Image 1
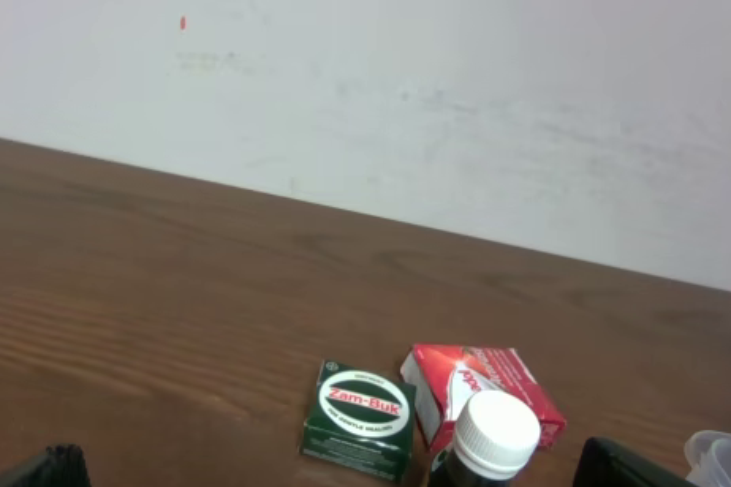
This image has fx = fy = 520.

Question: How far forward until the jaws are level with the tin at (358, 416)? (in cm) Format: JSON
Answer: {"value_cm": 16.4}

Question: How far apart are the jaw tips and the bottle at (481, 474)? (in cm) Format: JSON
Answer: {"value_cm": 12.1}

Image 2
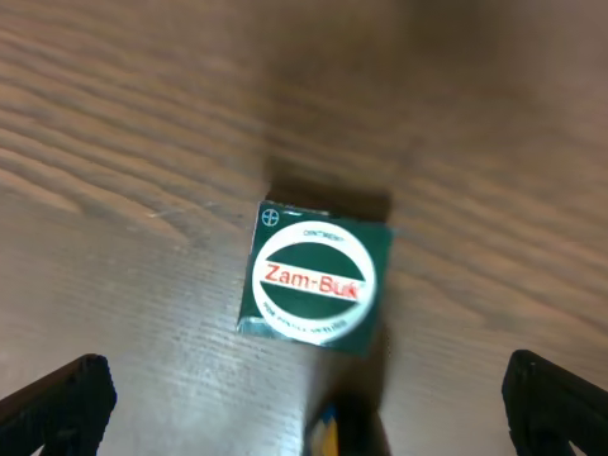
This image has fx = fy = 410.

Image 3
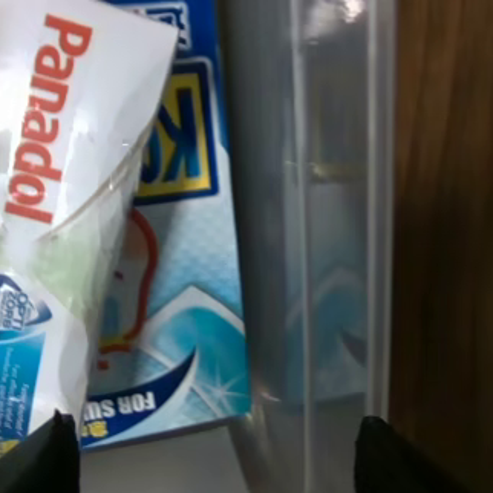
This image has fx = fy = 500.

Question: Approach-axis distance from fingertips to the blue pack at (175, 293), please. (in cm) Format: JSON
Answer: {"value_cm": 7.8}

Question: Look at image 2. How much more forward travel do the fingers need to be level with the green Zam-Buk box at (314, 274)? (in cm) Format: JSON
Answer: {"value_cm": 8.9}

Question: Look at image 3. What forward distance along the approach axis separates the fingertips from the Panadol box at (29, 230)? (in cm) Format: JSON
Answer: {"value_cm": 5.2}

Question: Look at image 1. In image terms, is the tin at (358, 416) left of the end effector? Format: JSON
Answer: {"value": false}

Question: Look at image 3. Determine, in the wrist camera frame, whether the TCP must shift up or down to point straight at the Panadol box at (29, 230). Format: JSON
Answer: {"value": "up"}

